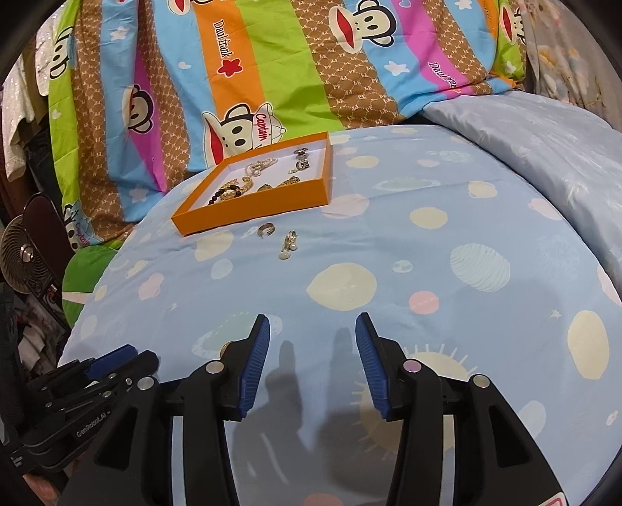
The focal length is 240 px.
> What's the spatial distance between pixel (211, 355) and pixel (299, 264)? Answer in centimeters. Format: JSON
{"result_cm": 10.1}
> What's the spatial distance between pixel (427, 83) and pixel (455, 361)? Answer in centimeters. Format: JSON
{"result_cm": 62.2}
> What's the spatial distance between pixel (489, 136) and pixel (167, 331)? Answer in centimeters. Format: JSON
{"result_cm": 46.7}
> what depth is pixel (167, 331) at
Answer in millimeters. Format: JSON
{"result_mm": 183}
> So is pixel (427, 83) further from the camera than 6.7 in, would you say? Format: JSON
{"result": true}
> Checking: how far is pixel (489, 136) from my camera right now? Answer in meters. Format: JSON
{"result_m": 0.248}
